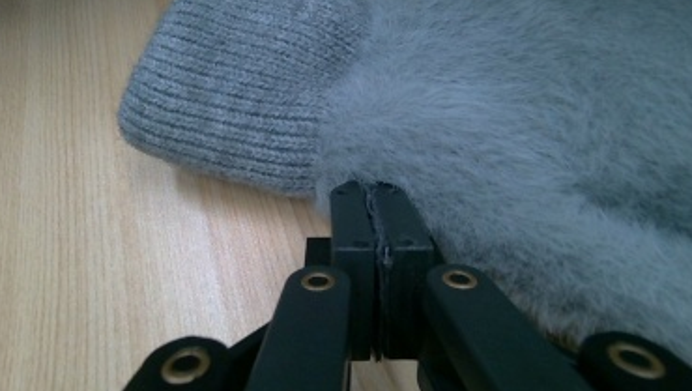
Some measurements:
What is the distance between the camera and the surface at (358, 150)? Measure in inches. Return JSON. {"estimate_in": 4.1}
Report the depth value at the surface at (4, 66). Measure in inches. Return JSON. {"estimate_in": 6.6}
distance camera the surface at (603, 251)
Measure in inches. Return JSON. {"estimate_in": 3.4}
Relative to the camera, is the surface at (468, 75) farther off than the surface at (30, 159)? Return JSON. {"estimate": false}
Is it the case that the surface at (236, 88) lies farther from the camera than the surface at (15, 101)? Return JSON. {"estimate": false}
